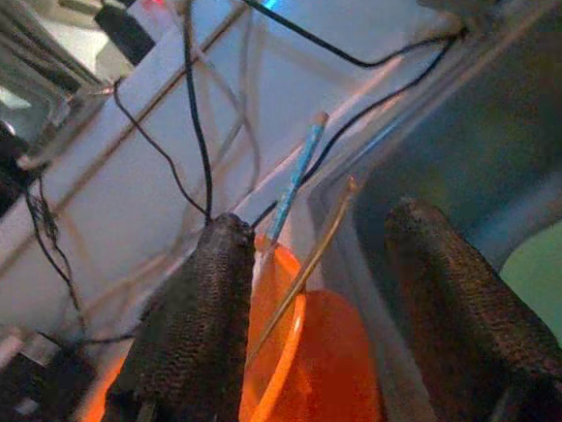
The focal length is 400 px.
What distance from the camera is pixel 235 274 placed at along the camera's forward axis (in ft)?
0.257

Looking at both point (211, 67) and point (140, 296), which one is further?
point (140, 296)

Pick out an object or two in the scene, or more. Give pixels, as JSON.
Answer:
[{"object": "blue-handled utensil", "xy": [296, 178]}]

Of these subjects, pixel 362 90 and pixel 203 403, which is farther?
pixel 362 90

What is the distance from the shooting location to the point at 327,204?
0.400 m

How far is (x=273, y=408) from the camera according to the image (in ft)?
0.488

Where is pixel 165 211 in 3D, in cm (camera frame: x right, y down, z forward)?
(-14.9, 0.1, 50.8)

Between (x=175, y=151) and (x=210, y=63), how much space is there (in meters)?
0.113

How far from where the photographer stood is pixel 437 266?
7.4cm

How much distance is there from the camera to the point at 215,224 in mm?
96

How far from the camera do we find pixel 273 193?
506 millimetres

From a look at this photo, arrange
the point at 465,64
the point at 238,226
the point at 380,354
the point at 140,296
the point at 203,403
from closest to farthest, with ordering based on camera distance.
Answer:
the point at 203,403
the point at 238,226
the point at 380,354
the point at 465,64
the point at 140,296

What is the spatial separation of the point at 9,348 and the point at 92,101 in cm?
35.1

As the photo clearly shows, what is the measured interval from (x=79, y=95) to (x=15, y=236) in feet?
0.739

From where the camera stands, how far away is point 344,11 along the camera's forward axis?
0.422 m

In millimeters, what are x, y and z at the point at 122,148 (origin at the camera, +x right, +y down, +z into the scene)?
(-192, -75, 477)

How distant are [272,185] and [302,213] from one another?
3.49 inches

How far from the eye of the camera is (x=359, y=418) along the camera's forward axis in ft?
0.535
